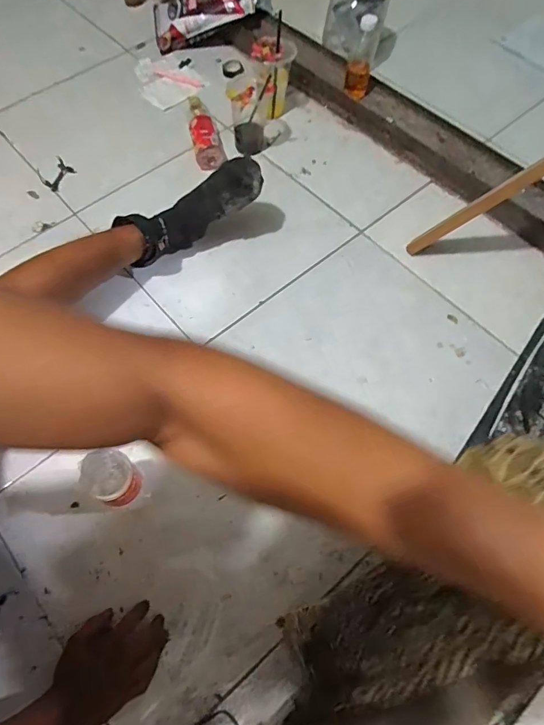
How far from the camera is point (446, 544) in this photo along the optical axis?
8.06 inches

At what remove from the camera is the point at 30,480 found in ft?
2.008

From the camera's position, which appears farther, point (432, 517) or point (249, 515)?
point (249, 515)

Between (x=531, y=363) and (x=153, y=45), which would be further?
(x=153, y=45)

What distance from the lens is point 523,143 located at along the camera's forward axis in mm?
1107

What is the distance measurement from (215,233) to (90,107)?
54.3cm

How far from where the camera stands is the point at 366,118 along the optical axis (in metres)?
1.025

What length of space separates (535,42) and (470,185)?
2.311 ft

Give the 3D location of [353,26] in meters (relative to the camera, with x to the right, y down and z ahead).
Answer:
(0.182, -0.779, 1.067)

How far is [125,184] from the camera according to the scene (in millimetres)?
931

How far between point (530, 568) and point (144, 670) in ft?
1.632

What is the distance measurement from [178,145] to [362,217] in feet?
1.409

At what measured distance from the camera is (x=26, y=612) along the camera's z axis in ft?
1.774

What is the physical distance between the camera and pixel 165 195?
0.950 m

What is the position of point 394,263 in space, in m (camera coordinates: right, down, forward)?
(0.220, -0.183, 0.852)

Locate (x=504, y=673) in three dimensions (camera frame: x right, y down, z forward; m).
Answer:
(0.131, 0.178, 0.267)

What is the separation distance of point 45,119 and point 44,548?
3.296ft

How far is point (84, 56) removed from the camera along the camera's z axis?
1.139 meters

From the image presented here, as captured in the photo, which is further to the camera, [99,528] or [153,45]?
[153,45]

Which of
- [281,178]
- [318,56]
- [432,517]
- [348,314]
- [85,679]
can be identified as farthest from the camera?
[318,56]

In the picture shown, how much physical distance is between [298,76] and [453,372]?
2.520 ft

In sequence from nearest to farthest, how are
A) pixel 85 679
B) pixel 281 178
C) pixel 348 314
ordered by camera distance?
1. pixel 85 679
2. pixel 348 314
3. pixel 281 178

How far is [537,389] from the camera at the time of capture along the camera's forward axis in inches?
29.72
